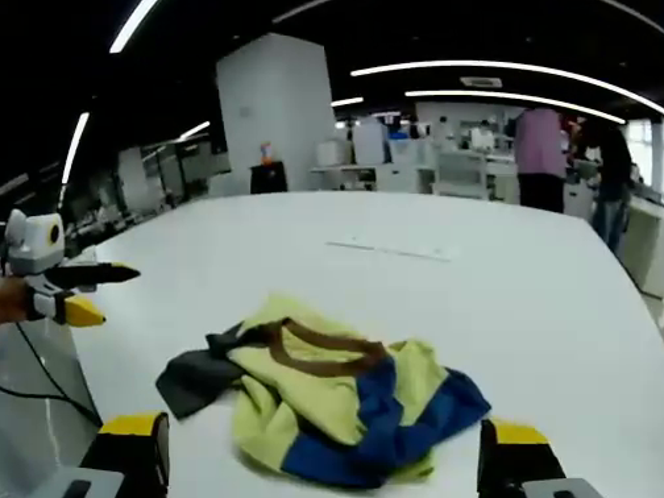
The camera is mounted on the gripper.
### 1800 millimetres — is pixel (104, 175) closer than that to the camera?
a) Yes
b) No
b

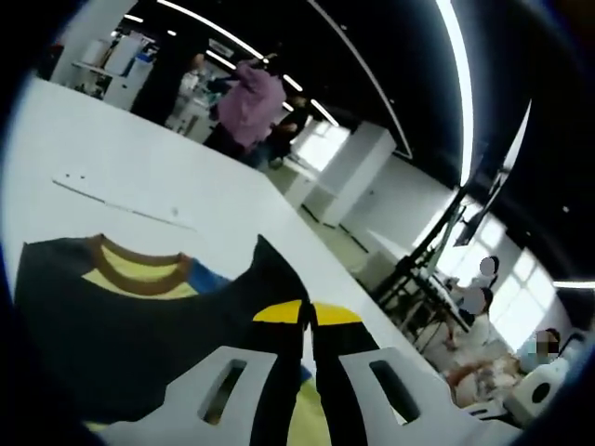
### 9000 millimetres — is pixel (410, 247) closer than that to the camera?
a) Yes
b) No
a

